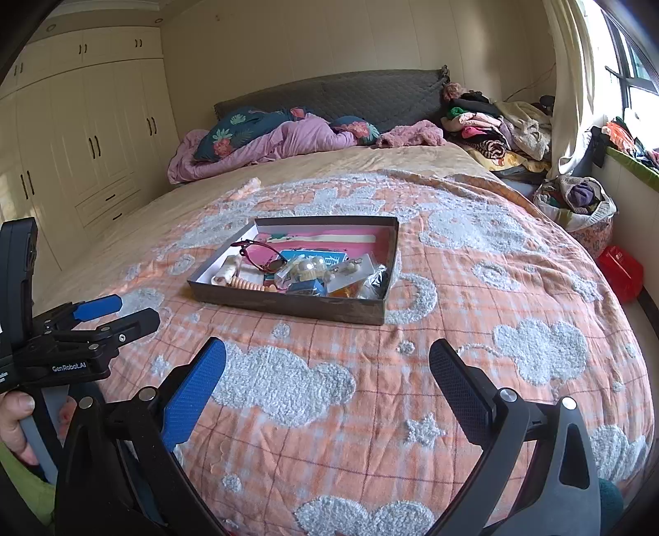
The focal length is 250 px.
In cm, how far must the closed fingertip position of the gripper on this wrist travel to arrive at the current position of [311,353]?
15.2

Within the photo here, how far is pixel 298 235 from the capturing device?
502mm

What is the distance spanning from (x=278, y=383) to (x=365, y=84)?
7.112ft

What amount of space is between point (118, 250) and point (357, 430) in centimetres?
97.7

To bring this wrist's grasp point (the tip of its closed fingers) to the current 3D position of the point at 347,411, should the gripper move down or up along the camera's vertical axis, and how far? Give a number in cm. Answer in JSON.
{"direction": "down", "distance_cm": 9.4}

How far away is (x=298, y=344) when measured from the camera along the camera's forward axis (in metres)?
0.28

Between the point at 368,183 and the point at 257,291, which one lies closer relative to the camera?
the point at 257,291

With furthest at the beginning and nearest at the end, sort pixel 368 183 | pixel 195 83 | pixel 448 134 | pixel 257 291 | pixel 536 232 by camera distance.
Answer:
pixel 195 83
pixel 448 134
pixel 368 183
pixel 536 232
pixel 257 291

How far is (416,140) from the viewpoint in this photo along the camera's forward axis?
51.38 inches

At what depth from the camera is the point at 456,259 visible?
35.6 centimetres

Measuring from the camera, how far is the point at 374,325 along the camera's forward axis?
28.8 cm

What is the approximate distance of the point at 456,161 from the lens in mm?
898

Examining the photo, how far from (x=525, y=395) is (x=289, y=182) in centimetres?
92.3

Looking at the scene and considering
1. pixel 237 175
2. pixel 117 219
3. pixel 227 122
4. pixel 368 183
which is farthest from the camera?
pixel 117 219

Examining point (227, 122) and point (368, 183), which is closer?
point (368, 183)

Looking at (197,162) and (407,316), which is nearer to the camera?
(407,316)

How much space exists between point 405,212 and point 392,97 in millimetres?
1684

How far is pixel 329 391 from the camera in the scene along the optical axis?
23.0 cm

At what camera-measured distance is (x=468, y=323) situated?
25.4cm

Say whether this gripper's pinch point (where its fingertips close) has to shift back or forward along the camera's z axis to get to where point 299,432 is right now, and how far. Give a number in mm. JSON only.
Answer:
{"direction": "forward", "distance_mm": 68}

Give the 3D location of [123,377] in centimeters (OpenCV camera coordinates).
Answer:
(-29.4, 15.4, 25.1)

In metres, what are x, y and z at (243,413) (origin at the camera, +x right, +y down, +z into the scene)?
(-0.085, 0.143, 0.215)

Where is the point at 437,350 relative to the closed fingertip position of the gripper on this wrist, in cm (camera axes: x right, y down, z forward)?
(4.8, -0.1, -2.8)

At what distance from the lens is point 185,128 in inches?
89.19

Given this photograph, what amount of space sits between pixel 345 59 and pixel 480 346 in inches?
94.77

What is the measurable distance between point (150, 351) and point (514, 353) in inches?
18.36

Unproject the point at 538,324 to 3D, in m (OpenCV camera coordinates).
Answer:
(0.257, 0.066, 0.224)
